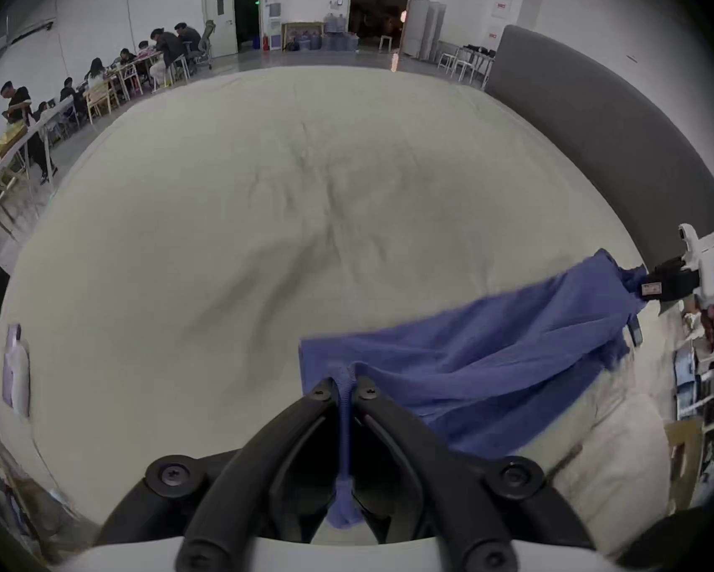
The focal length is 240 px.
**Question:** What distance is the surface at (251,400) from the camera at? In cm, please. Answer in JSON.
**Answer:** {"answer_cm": 18.4}

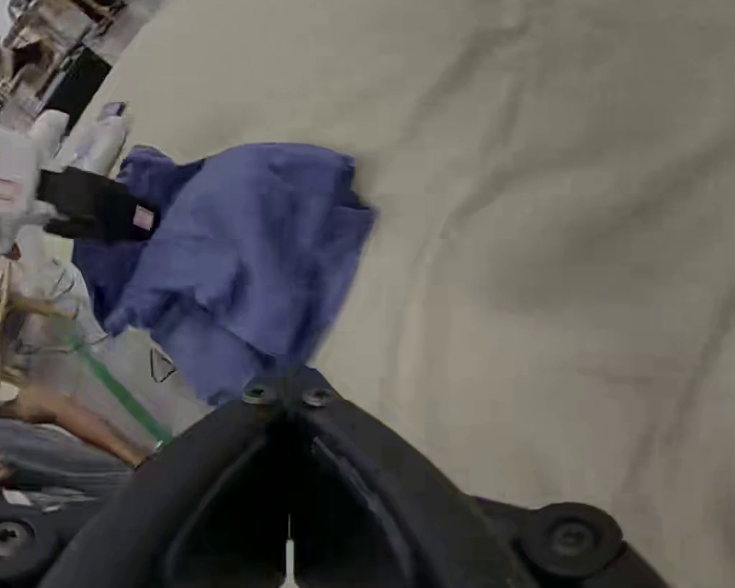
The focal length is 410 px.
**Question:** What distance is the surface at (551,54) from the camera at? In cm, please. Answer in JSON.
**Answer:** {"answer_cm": 25.9}

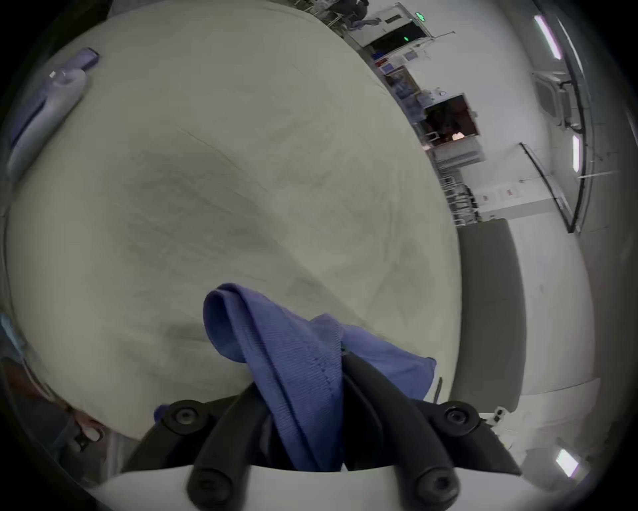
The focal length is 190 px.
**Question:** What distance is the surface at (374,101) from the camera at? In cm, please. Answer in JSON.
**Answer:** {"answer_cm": 54.3}

